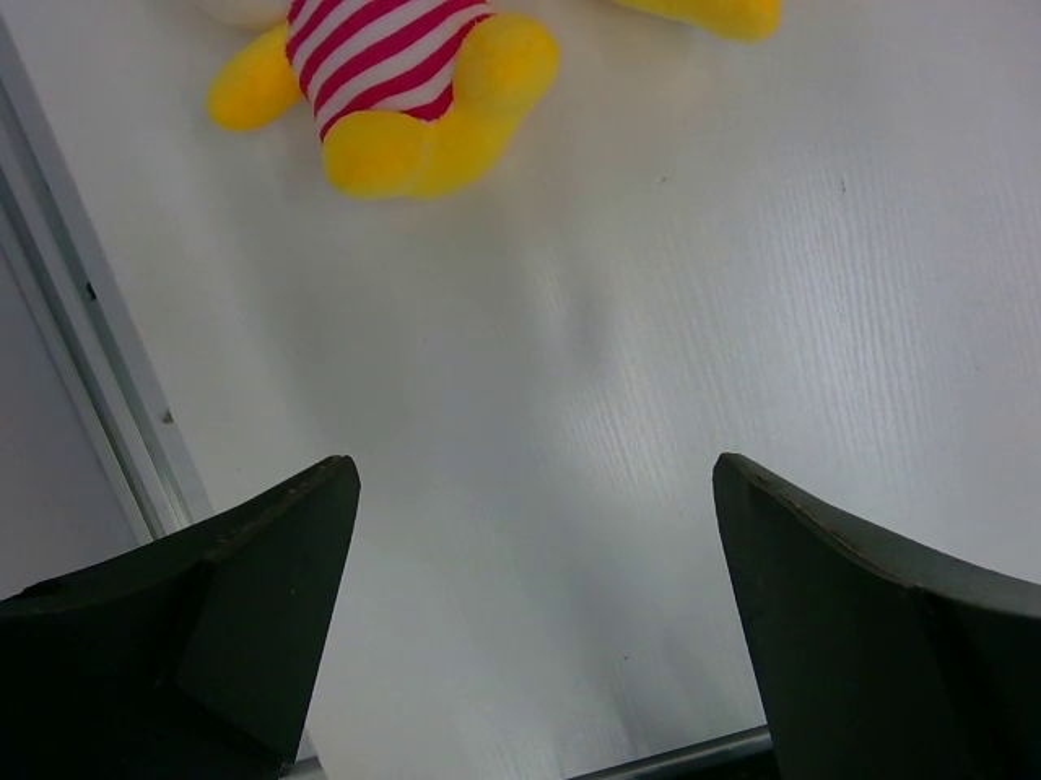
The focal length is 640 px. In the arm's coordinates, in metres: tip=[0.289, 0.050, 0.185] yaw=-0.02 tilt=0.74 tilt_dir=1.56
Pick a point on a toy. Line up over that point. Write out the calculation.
Toy: pixel (420, 88)
Going straight down, the gripper lands at: (540, 384)
Gap right in the picture: about -0.042 m
Gap up in the picture: about 0.117 m
Picture right, in the arm's axes = (cos(yaw), sin(yaw)) = (cos(-0.02), sin(-0.02)) = (1.000, -0.020)
Picture up, in the arm's axes = (-sin(yaw), cos(yaw)) = (0.020, 1.000)
Move = gap right * picture right + gap up * picture up = -0.042 * (1.000, -0.020) + 0.117 * (0.020, 1.000) = (-0.040, 0.118) m
New position = tip + move = (0.289, 0.050) + (-0.040, 0.118) = (0.249, 0.168) m
Length of the move = sqrt((-0.040)^2 + 0.118^2) = 0.125 m
Lined up before moving (within 0.02 m)? 0.125 >= 0.02, so no
